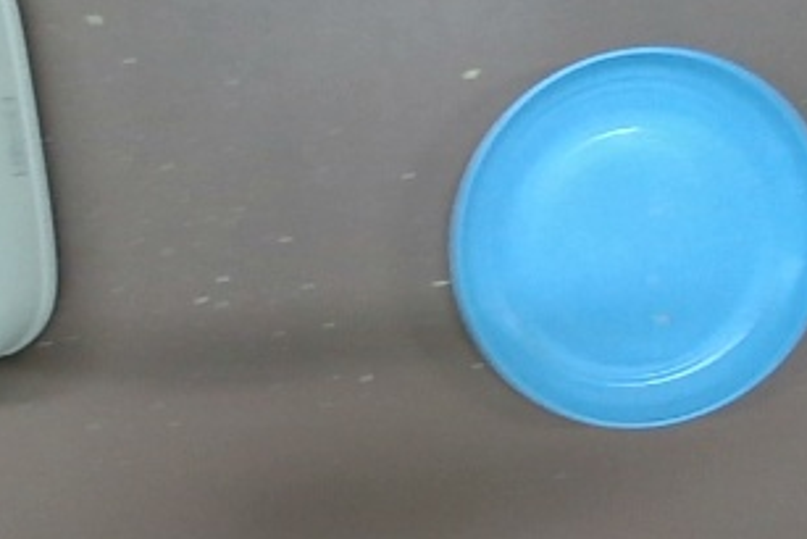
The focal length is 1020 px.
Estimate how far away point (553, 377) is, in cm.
56.0
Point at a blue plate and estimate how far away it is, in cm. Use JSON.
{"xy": [645, 214], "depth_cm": 54.4}
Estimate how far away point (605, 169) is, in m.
0.537
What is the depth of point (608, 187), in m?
0.540
